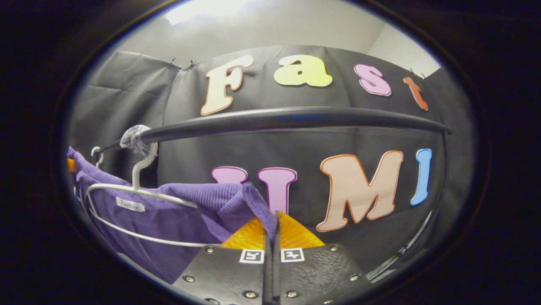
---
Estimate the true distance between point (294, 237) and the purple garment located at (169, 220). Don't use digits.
Seventeen centimetres.
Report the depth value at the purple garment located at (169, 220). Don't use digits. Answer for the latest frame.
Thirteen centimetres.
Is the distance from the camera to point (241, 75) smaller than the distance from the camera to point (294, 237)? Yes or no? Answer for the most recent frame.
No.
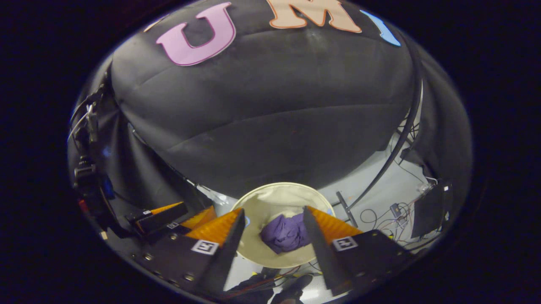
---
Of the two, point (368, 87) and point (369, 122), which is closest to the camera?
Point (368, 87).
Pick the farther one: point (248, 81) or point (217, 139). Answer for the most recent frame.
Point (217, 139).
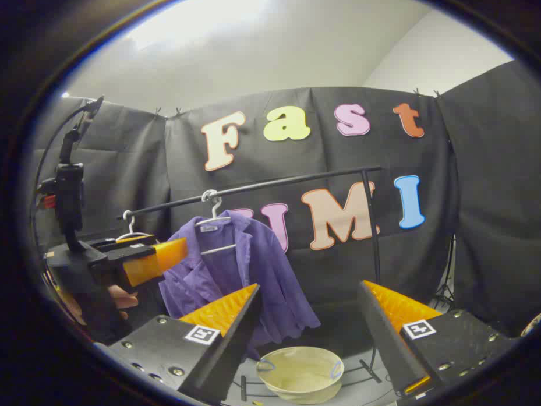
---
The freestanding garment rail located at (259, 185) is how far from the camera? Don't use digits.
Fifty-three centimetres.
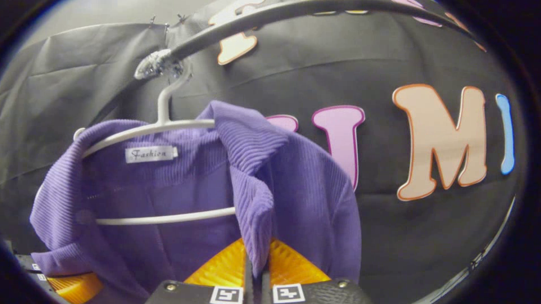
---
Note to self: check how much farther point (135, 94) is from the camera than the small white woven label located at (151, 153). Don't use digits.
Thirty-five centimetres.
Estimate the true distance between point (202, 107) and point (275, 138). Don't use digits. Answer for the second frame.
Thirty-two centimetres.
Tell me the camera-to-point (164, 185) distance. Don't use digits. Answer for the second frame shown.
Forty-nine centimetres.
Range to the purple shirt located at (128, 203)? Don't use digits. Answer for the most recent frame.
Thirteen centimetres.
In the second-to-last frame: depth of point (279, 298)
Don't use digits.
Fifty-seven centimetres.
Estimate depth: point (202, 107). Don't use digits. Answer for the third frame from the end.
Forty centimetres.
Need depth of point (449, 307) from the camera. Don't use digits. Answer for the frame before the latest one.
Sixty-nine centimetres.
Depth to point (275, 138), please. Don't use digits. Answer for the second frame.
Fifty-five centimetres.
